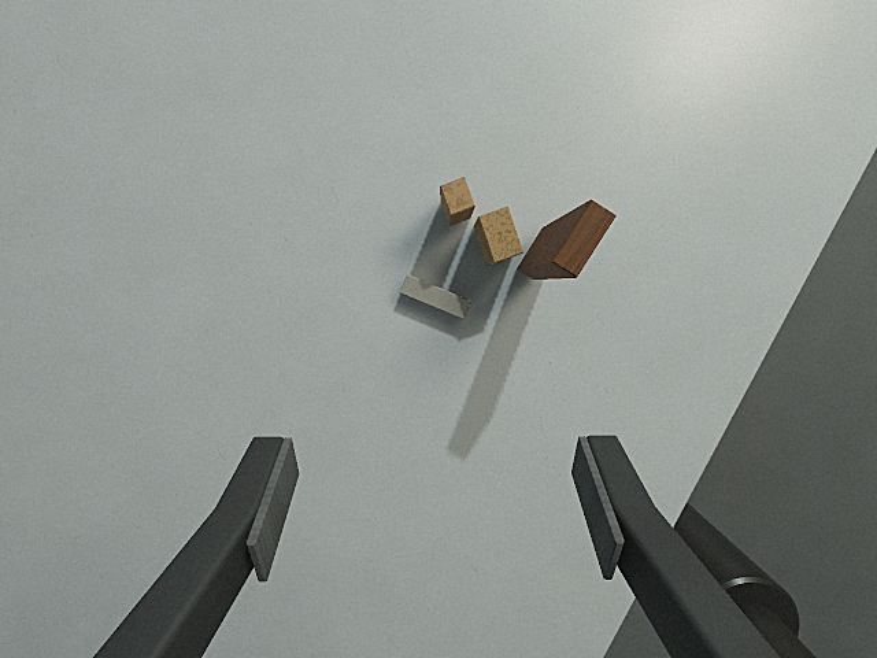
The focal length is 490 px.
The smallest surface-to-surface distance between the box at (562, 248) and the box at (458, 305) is 0.046m.
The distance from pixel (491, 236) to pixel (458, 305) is 0.072m.
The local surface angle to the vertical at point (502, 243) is 90°.
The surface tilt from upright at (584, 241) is 90°.
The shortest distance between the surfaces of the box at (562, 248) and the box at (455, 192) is 0.056m.
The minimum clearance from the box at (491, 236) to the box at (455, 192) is 0.007m.
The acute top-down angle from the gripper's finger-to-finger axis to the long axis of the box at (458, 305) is 23°.
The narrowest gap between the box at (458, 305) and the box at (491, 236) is 0.032m.
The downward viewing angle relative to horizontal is 85°.
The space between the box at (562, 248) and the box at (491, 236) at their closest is 0.008m.
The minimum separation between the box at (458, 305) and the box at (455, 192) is 0.051m.
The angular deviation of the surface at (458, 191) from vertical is 90°.
